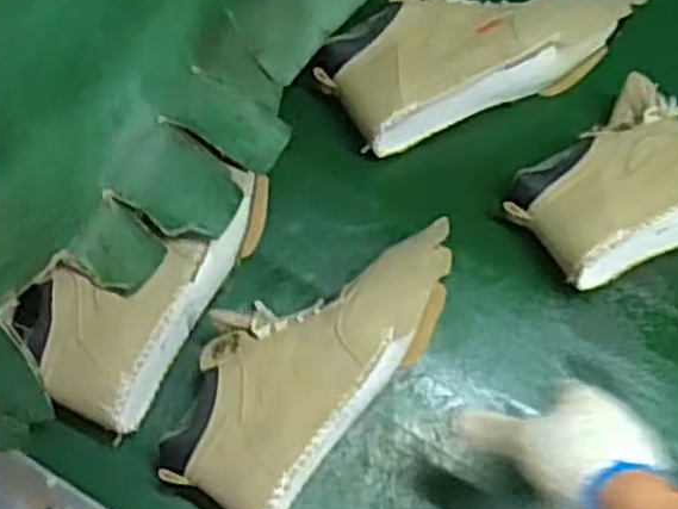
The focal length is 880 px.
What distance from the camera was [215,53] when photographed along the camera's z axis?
785 millimetres

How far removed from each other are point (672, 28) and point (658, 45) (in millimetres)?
21

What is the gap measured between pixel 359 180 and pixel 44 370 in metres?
0.340

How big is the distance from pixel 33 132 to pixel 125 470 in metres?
0.294

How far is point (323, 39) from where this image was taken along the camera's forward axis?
84.9 centimetres

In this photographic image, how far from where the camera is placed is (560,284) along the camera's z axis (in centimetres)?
82.0

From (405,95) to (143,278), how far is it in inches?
11.14

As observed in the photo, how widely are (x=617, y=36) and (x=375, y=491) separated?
19.75 inches

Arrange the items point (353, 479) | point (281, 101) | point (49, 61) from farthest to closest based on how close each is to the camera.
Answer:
point (281, 101) > point (353, 479) > point (49, 61)

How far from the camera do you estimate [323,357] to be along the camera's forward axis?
0.703 meters

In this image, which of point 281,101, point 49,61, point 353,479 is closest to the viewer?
point 49,61

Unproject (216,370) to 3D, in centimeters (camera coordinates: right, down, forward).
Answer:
(-10.0, 9.4, 70.6)

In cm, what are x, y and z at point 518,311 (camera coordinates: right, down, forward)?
(16.4, 5.3, 81.3)

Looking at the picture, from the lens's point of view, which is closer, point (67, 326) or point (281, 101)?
point (67, 326)

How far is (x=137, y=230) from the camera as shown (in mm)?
722

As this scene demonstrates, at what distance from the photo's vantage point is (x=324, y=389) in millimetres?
696

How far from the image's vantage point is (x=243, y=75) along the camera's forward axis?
80.8 cm

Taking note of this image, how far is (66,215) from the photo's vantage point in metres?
0.701

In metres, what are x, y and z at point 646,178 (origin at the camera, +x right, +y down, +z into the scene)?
(0.262, -0.064, 0.772)

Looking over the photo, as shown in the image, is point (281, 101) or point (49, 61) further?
point (281, 101)

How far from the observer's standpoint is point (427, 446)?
2.527 feet

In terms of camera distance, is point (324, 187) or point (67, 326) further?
point (324, 187)

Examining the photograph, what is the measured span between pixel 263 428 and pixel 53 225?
23.4 centimetres
